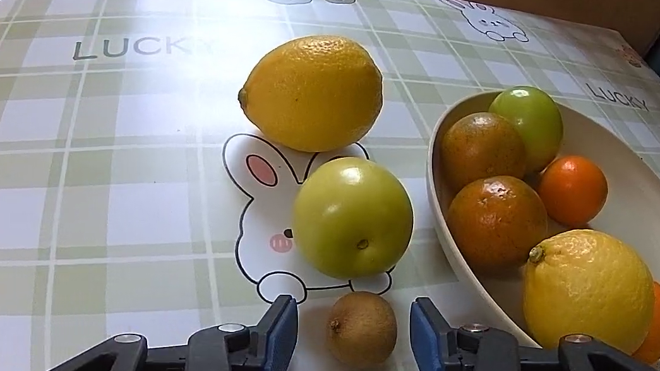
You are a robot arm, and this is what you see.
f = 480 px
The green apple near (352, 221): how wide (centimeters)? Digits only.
4.4
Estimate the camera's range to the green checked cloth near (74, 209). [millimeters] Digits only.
171
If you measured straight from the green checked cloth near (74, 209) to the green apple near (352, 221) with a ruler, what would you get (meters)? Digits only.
0.114
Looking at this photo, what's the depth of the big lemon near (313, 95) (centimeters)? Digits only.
19.4
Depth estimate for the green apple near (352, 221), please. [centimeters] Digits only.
16.2
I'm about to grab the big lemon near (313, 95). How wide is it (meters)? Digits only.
0.058
